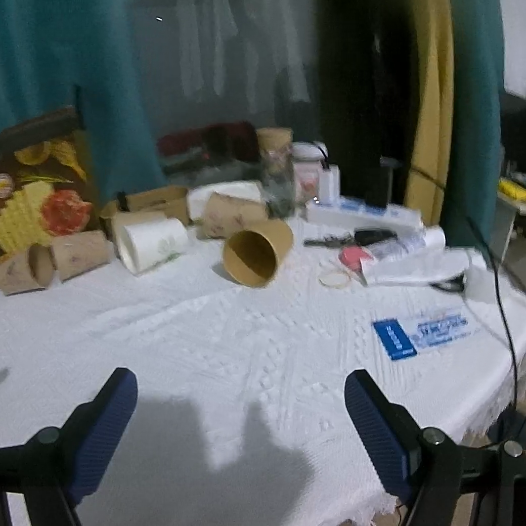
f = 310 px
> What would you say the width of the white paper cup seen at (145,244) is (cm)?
6.1 centimeters
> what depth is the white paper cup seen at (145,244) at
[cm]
39.5 centimeters
